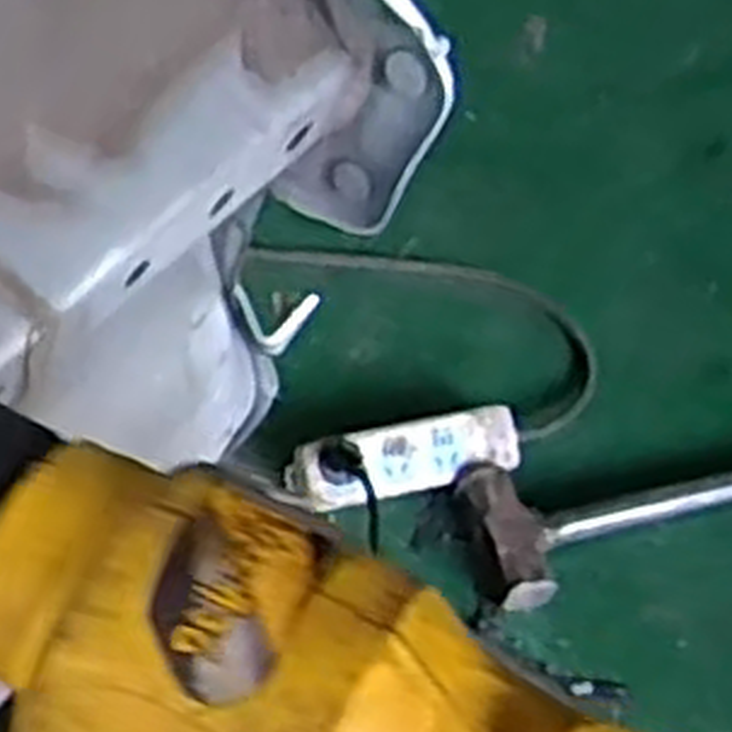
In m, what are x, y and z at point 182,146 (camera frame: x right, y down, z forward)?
(-0.078, -0.093, 0.590)

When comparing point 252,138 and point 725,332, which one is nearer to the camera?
point 252,138

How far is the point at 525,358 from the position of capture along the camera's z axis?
3.845 ft

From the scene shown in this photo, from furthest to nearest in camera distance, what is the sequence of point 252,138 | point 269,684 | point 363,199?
point 363,199 → point 252,138 → point 269,684

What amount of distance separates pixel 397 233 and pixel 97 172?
2.490ft

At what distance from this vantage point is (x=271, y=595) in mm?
192

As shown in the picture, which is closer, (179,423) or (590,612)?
(179,423)

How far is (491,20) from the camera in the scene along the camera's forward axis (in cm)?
150.0

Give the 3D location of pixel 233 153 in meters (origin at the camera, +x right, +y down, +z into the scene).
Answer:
(-0.058, -0.091, 0.600)

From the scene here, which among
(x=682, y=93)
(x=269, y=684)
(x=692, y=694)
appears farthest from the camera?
(x=682, y=93)

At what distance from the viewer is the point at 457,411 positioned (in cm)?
111.5

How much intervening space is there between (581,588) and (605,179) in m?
0.564

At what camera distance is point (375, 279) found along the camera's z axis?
123.7 centimetres

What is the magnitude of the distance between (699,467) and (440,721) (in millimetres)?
995

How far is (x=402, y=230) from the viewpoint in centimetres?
132.2

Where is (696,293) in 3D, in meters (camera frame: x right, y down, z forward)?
(0.322, -0.068, 1.400)

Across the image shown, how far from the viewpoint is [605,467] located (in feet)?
3.704

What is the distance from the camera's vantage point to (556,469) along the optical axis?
3.676ft

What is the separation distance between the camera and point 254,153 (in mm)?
614

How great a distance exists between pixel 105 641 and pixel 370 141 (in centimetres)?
51.5

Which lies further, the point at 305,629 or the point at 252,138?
the point at 252,138

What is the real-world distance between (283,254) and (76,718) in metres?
1.103

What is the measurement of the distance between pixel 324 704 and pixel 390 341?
1.018 meters
